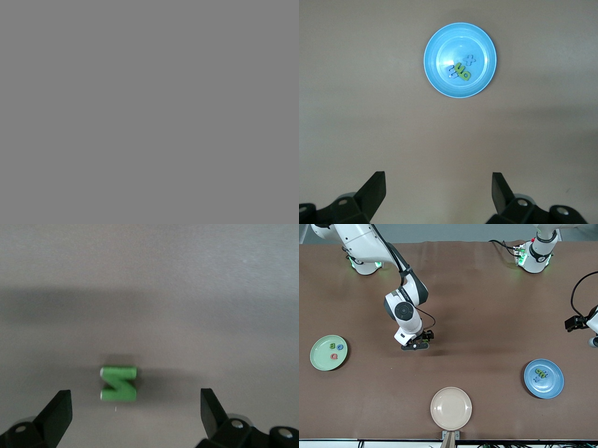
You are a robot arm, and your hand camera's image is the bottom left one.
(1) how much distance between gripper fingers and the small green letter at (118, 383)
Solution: approximately 2.9 cm
